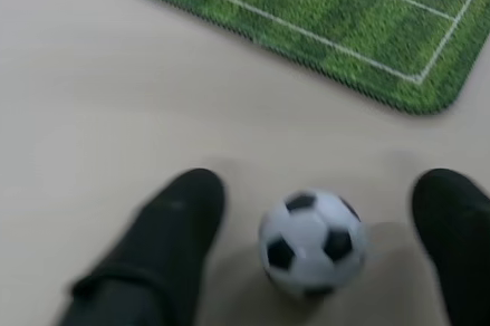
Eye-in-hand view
(1) Compared to 0.01 metres, is the soccer ball wider? Answer yes or no.
Solution: Yes.
(2) Where along the depth axis is the soccer ball, counting from the camera in meters?
Solution: 0.093
